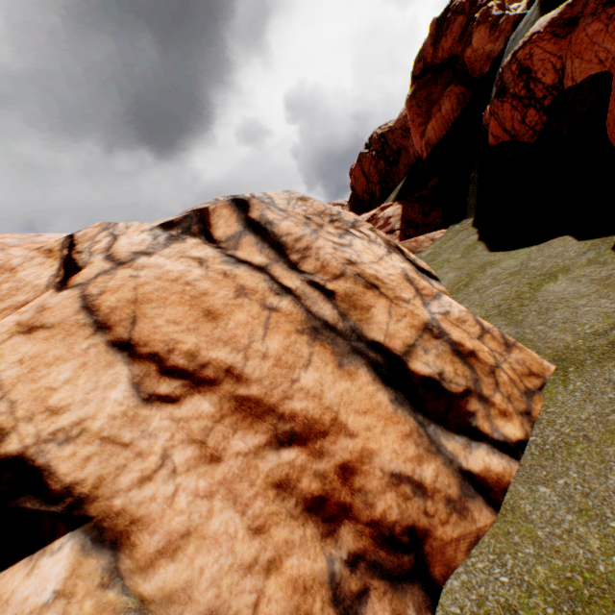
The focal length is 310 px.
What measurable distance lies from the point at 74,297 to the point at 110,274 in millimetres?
653

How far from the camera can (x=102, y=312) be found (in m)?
4.55

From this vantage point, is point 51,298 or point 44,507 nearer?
point 44,507

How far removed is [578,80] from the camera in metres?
12.7

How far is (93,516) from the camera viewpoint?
3166 mm

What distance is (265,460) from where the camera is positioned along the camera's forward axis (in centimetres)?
414

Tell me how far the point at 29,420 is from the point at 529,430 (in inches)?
291

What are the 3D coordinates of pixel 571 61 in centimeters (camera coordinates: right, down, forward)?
(1098, -1022, 1280)

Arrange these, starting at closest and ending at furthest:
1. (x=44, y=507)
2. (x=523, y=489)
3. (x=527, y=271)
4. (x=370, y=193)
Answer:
(x=44, y=507) → (x=523, y=489) → (x=527, y=271) → (x=370, y=193)

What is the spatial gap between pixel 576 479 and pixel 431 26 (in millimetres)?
35851

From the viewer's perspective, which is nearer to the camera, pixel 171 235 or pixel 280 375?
pixel 280 375

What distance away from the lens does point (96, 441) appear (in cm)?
355

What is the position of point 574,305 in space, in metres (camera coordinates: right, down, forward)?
(6.52, -0.06, 7.52)

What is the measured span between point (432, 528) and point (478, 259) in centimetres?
1181

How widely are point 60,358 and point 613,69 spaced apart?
18625 millimetres

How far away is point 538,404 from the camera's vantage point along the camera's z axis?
18.9 feet

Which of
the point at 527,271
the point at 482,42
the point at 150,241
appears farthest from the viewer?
the point at 482,42

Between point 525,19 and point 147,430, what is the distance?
93.7 ft

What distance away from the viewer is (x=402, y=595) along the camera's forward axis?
379 centimetres

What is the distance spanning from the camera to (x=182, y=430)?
3971 millimetres

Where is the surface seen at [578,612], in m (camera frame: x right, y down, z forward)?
(2.96, 3.33, 3.35)

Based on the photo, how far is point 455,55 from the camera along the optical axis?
26891mm
